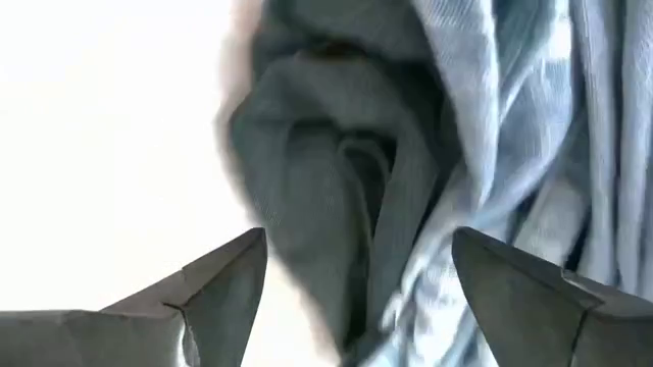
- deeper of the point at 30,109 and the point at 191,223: point at 191,223
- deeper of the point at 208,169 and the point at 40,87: point at 208,169
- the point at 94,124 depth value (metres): 0.102
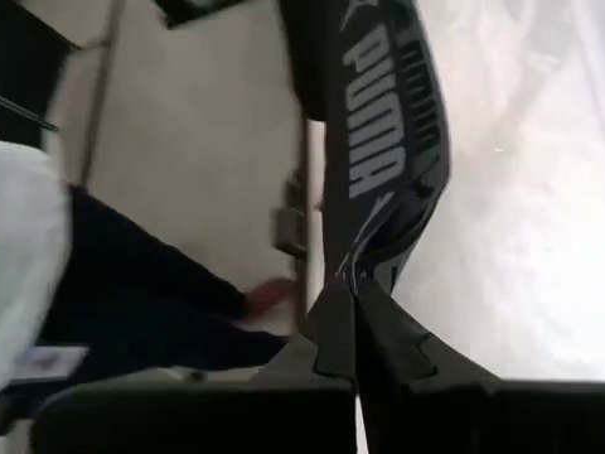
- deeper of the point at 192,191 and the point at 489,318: point at 192,191
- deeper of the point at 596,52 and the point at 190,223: point at 190,223
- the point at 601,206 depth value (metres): 0.380
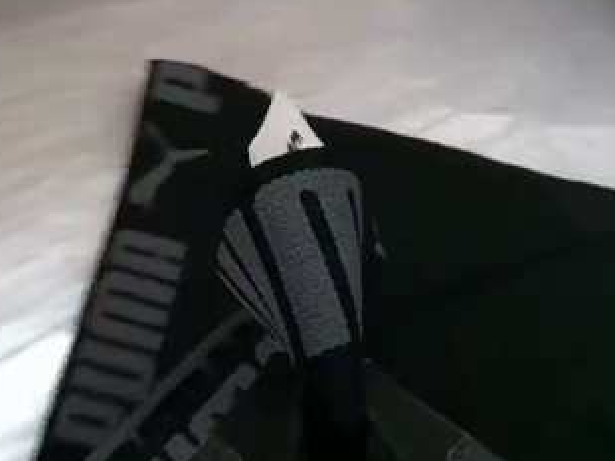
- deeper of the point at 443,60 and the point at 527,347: point at 443,60
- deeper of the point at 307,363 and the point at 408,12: point at 408,12
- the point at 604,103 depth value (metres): 0.334
